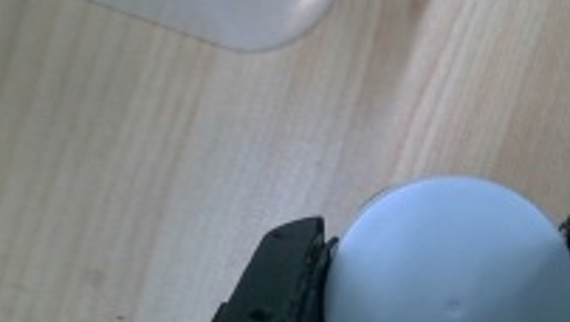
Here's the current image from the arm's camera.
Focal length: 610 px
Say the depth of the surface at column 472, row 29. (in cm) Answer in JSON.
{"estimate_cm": 19}
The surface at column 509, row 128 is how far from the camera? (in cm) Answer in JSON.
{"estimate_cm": 19}
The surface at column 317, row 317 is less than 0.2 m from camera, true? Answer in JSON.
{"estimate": true}
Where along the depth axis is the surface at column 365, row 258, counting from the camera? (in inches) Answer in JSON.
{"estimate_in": 3}
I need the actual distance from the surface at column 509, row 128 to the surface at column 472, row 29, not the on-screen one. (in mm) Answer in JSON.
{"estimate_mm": 33}
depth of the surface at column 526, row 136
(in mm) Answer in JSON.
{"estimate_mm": 185}
